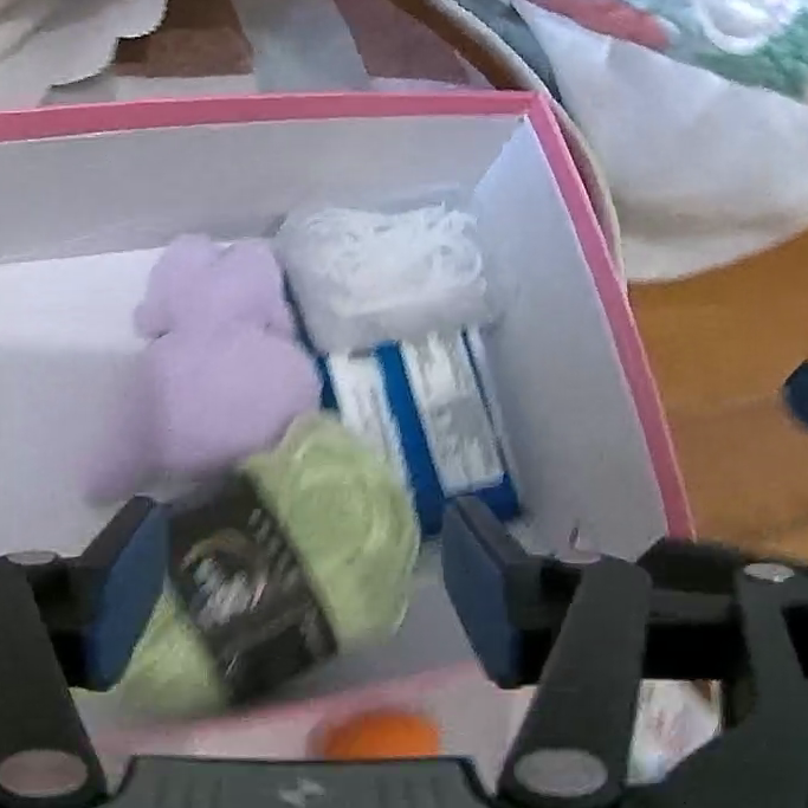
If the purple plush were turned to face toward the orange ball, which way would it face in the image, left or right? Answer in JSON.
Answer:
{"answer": "right"}
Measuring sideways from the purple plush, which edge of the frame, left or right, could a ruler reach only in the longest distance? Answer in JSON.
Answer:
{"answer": "right"}
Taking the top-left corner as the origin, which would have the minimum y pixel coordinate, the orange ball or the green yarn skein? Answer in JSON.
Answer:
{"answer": "the green yarn skein"}
